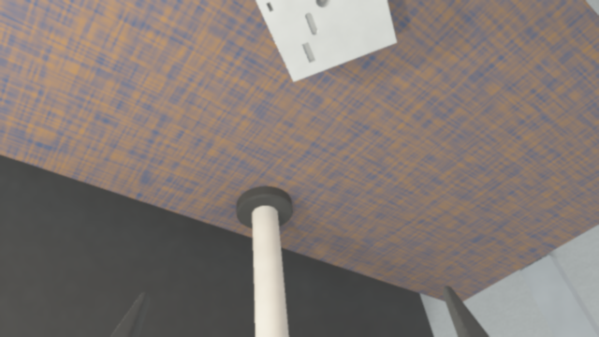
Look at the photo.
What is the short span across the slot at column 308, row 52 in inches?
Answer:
0.3 inches.
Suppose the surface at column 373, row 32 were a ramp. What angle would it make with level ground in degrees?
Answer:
0 deg.
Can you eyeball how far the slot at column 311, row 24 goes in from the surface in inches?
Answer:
0.2 inches.
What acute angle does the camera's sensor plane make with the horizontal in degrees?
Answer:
46 deg.
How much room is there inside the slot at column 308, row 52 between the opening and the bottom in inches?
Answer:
0.2 inches.
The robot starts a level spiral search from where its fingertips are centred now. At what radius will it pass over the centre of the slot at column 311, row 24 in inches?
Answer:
3.4 inches.
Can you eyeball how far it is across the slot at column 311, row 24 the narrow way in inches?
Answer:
0.3 inches.
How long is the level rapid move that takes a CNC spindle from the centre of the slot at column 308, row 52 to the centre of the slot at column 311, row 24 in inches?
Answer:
1.3 inches.
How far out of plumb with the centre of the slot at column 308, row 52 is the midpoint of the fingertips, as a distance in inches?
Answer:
4.5 inches.
